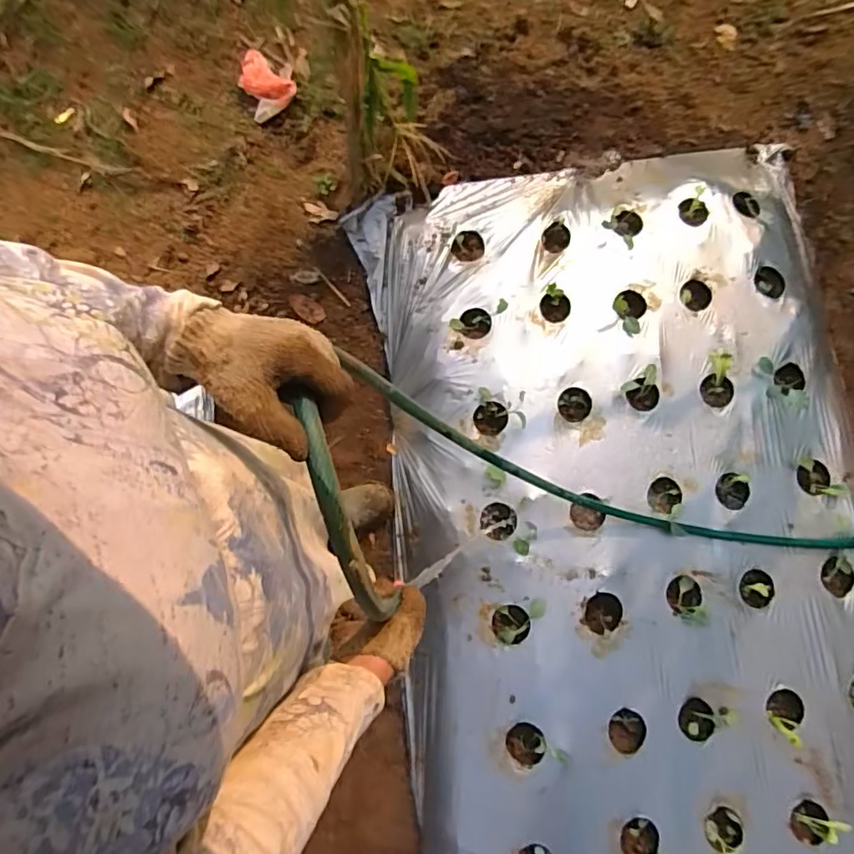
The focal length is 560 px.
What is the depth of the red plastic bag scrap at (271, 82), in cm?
145.3
